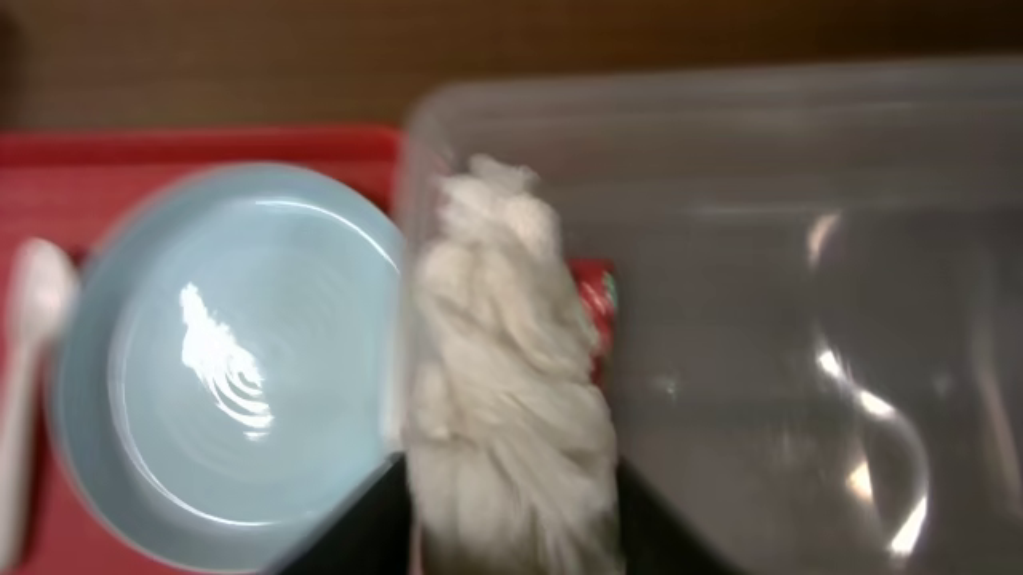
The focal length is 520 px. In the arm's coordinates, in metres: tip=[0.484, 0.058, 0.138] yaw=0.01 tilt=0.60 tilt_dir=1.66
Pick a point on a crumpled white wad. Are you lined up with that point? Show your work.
Crumpled white wad: at (512, 398)
Spot straight below the gripper: (505, 476)
Error right in the image ≈ 0.002 m
Error up in the image ≈ 0.015 m
Image right, in the arm's axes = (cos(yaw), sin(yaw)) = (cos(0.01), sin(0.01)) = (1.000, 0.010)
Image up, in the arm's axes = (-sin(yaw), cos(yaw)) = (-0.010, 1.000)
Move = error right * image right + error up * image up = 0.002 * (1.000, 0.010) + 0.015 * (-0.010, 1.000) = (0.002, 0.015) m
New position = tip + move = (0.484, 0.058) + (0.002, 0.015) = (0.486, 0.073) m
Distance to move = sqrt(0.002^2 + 0.015^2) = 0.015 m
Lined up (within 0.02 m)? 0.015 < 0.02, so yes
